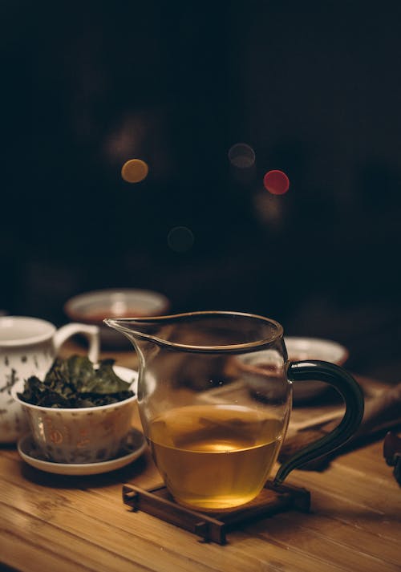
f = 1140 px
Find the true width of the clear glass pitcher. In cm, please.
12.6cm wide.
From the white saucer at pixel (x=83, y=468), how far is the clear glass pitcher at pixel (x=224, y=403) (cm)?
I get 9.2cm.
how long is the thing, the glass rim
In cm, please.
Somewhere around 9.0cm.
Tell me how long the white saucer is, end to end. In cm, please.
Estimated 6.5cm.
